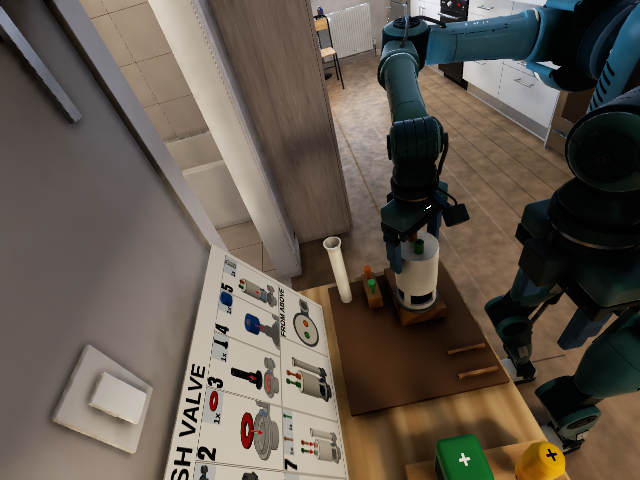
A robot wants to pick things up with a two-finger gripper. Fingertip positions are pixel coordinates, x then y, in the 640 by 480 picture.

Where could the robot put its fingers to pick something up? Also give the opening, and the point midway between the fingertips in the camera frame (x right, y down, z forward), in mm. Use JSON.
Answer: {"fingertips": [[463, 335], [475, 362]], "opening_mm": 54, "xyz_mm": [280, 204, 583]}

